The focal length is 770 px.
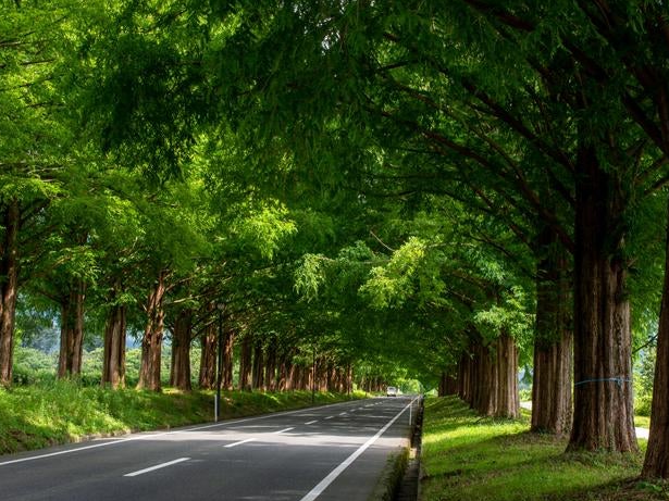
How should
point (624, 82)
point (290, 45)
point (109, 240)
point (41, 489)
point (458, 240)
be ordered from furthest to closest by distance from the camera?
1. point (109, 240)
2. point (458, 240)
3. point (41, 489)
4. point (624, 82)
5. point (290, 45)

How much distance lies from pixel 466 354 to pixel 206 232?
1086 inches

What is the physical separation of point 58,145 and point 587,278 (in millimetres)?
10067

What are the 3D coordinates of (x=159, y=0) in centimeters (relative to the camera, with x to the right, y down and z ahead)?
(-253, -362, 1128)

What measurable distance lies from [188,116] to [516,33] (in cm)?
344

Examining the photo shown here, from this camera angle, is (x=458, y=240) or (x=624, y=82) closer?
(x=624, y=82)

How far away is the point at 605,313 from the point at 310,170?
5.06 meters

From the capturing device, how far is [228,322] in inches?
1749

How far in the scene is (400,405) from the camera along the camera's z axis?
220 ft

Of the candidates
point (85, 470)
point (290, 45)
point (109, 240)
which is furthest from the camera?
point (109, 240)

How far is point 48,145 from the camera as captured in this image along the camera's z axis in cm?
1491

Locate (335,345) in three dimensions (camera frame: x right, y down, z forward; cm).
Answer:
(11, 875, 7133)

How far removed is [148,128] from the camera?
8.22m

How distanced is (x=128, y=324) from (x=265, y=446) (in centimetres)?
1883

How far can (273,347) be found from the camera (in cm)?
6447

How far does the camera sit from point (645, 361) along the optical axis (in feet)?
213

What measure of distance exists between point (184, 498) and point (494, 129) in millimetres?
7913

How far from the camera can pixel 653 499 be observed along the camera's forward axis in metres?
6.71

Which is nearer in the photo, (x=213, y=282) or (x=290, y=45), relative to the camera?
(x=290, y=45)

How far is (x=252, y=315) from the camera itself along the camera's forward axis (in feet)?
152

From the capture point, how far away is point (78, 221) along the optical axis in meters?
20.9

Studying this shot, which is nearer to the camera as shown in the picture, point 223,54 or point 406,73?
point 223,54

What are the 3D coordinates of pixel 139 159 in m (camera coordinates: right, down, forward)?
(-2.12, -0.99, 8.50)
